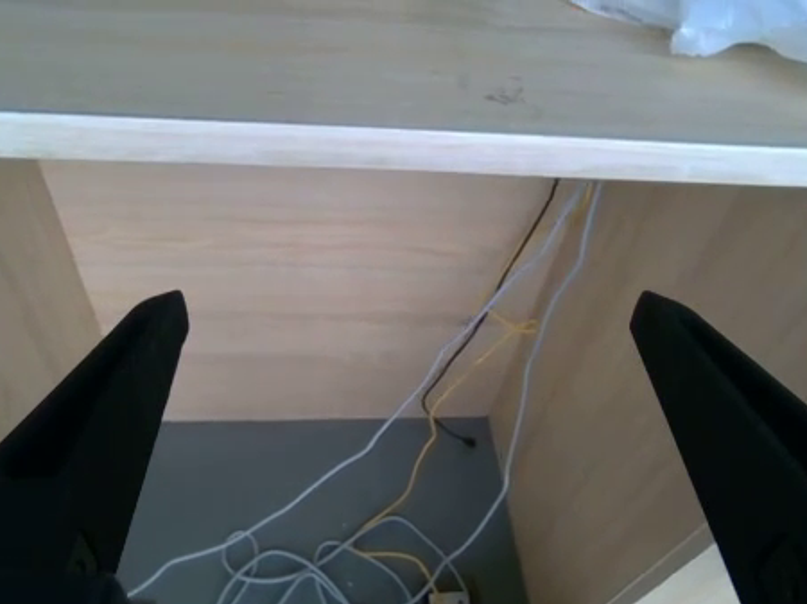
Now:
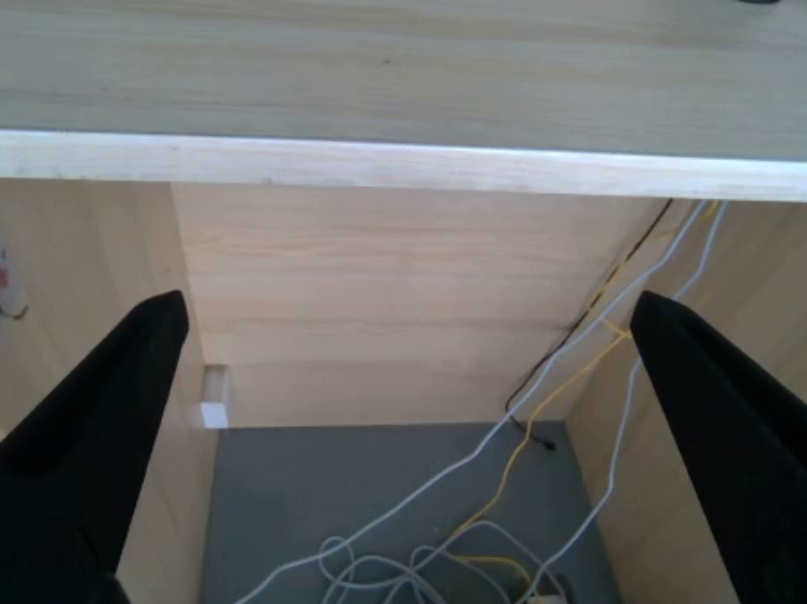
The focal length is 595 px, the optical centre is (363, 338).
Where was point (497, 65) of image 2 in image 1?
[71, 32]
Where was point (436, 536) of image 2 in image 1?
[344, 532]
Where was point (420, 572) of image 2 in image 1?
[322, 567]
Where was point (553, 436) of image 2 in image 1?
[473, 433]
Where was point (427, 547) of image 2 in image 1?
[333, 542]
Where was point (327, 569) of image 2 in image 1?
[229, 563]
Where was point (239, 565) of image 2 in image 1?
[140, 557]
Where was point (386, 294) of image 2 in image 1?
[278, 287]
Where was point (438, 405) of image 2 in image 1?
[354, 400]
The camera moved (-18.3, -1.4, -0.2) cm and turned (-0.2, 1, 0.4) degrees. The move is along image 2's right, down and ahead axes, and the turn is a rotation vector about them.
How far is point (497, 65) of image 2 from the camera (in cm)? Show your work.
In image 1: (71, 32)
Lens distortion: small
With the camera's turn undone = (71, 32) rotated by (0.2, -1, -0.4) degrees = (55, 29)
Shift in x = 55 - 497 = -442 px
Pixels from centre = 55 - 363 = -308 px
Depth = (focal length * move right - pixels from centre * move ahead) / shift = (595 * (-18.3) - (-308) * (-0.2)) / (-442) = (-10888.5 - 61.6) / (-442) = -10950.1 / (-442) = 24.8 cm
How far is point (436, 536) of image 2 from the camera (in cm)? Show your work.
In image 1: (344, 532)
Lens distortion: small
With the camera's turn undone = (344, 532) rotated by (0.2, -1, -0.4) degrees = (335, 530)
Shift in x = 335 - 436 = -101 px
Pixels from centre = 335 - 363 = -28 px
Depth = (focal length * move right - pixels from centre * move ahead) / shift = (595 * (-18.3) - (-28) * (-0.2)) / (-101) = (-10888.5 - 5.6) / (-101) = -10894.1 / (-101) = 107.9 cm
